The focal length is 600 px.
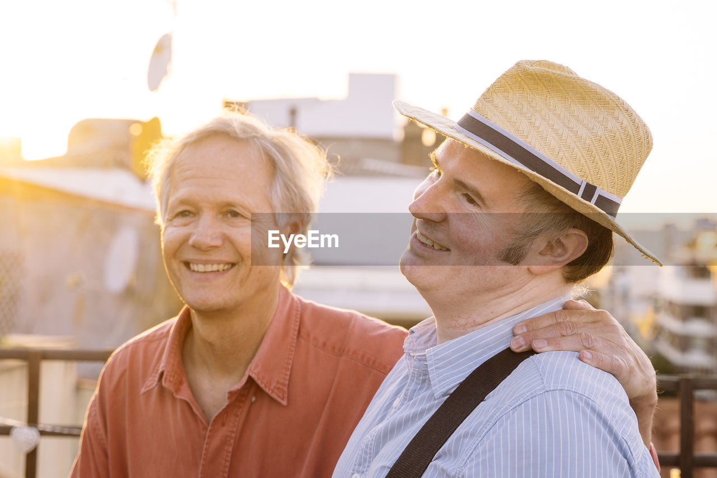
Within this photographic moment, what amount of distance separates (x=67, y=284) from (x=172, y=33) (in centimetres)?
538

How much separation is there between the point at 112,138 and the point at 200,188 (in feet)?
54.6

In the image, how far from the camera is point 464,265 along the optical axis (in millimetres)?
1359

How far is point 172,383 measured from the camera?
84.2 inches

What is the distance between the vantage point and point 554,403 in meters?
1.07

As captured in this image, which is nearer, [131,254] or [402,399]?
[402,399]

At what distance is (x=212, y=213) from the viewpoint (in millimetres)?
2158

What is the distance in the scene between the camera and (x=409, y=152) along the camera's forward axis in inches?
1051

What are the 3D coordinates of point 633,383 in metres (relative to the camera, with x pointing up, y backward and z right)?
(-0.31, -1.29, 0.60)

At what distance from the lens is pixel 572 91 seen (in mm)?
1359

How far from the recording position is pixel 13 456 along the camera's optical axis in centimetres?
442

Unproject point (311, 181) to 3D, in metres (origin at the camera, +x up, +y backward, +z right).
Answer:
(0.24, -2.51, -0.20)

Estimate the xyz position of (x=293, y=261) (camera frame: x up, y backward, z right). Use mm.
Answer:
(-101, -2629, -285)

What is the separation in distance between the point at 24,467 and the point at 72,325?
752cm

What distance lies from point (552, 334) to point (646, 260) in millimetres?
510

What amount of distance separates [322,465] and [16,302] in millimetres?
7813

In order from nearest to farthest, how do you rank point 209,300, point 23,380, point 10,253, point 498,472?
point 498,472 < point 209,300 < point 23,380 < point 10,253

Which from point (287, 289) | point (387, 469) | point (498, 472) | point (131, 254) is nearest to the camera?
point (498, 472)

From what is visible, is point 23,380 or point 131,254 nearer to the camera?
point 23,380

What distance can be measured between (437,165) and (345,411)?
100cm

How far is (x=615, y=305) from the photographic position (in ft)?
99.1

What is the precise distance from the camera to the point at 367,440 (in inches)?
55.9

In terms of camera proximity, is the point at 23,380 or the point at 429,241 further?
the point at 23,380
